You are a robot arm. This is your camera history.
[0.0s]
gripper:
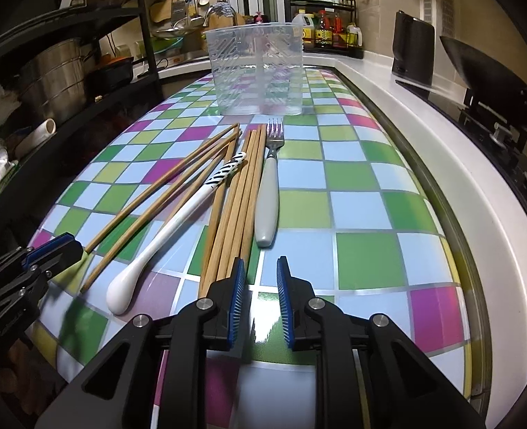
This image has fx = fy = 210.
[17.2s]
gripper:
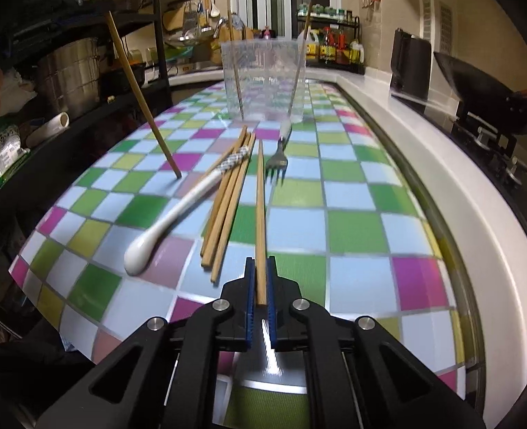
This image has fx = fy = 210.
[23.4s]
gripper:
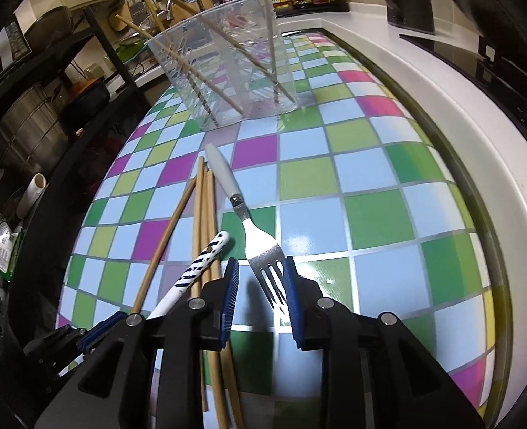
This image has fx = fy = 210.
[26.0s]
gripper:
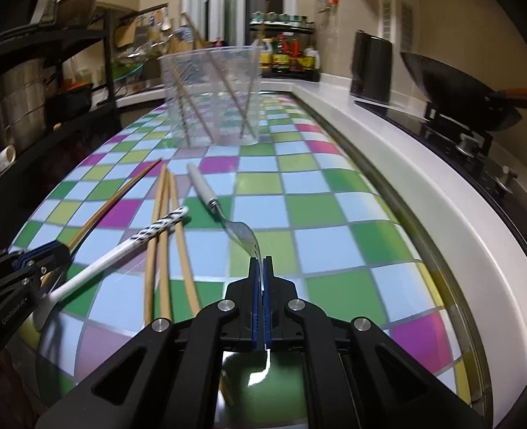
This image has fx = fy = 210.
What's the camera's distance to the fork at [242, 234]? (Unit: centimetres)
Approx. 16.8 cm
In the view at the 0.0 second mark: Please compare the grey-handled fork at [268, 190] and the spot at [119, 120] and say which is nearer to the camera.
The grey-handled fork at [268, 190]
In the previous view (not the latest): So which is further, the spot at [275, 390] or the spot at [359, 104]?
The spot at [359, 104]
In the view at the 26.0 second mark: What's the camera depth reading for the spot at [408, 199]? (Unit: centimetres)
Approx. 17.4 cm
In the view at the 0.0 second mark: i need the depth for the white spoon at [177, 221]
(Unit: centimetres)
Approx. 15.6 cm
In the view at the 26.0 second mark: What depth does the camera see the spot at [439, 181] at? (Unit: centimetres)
Approx. 14.4 cm
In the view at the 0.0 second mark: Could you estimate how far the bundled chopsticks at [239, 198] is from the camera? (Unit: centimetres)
Approx. 17.5 cm
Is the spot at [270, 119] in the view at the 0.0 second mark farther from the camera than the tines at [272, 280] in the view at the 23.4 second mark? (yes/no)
Yes
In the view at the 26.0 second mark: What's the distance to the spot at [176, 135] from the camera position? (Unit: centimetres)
Approx. 30.4 cm
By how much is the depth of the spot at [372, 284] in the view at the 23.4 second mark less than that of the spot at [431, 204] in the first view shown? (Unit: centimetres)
4.8 cm
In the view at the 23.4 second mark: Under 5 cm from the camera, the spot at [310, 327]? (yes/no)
No
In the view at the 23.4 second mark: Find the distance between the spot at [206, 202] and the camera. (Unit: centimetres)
Approx. 19.1 cm
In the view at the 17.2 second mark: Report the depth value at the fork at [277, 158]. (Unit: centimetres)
Approx. 24.6 cm
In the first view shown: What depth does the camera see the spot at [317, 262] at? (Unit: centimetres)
Approx. 13.7 cm
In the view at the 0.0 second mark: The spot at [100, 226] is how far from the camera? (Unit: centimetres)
Approx. 17.0 cm
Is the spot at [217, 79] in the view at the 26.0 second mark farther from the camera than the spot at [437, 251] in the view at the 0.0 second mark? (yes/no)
Yes
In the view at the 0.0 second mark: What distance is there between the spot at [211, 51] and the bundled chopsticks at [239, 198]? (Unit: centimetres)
Approx. 26.2 cm
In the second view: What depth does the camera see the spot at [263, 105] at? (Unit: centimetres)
Approx. 35.0 cm
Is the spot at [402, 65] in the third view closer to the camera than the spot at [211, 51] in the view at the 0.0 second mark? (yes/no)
Yes
